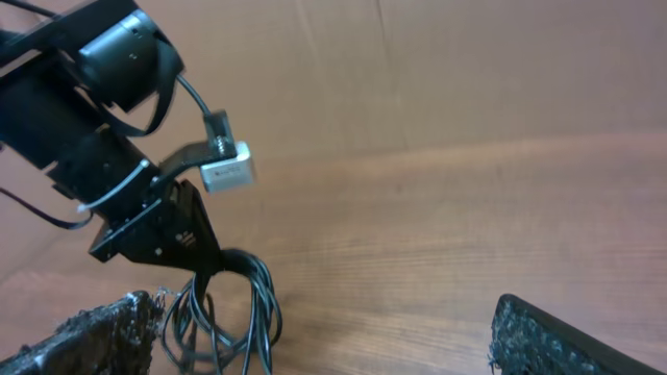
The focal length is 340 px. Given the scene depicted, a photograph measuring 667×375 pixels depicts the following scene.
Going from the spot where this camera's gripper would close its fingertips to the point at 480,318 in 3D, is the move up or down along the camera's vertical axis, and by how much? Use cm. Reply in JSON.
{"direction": "down", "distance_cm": 10.9}

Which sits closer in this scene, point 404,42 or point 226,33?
point 404,42

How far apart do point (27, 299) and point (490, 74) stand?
0.993 meters

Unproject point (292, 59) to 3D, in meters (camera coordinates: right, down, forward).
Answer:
(-0.075, -0.246, 0.657)

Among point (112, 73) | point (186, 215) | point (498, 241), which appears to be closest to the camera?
point (112, 73)

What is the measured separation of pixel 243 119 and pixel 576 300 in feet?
2.273

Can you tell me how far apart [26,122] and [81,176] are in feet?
0.145

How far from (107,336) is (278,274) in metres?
0.458

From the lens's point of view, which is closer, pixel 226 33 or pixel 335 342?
pixel 335 342

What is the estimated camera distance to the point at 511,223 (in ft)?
1.489

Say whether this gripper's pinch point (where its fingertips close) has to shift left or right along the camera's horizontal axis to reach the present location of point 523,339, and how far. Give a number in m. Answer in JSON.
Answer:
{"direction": "right", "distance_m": 0.046}

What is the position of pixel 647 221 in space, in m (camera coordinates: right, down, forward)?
(0.373, 0.042, 0.393)

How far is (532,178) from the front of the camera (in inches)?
20.03

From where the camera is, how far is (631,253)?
0.369 metres

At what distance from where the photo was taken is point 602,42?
0.478 metres

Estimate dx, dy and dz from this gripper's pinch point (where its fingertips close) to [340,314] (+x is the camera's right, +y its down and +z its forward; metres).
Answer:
(0.012, 0.127, 0.331)

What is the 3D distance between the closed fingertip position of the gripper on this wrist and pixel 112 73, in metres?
0.226

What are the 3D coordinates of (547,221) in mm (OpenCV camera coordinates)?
(284, 46, 438)

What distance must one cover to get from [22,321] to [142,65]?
69.0cm

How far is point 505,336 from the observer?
88 mm

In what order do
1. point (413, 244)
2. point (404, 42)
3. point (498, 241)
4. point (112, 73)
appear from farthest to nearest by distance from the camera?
point (404, 42), point (413, 244), point (498, 241), point (112, 73)

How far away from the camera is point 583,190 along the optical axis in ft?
1.512

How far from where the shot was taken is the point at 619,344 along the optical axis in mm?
305

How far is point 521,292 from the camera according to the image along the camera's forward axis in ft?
1.225

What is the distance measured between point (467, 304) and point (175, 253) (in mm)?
313

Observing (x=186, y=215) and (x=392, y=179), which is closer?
(x=186, y=215)

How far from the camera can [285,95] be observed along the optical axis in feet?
2.335
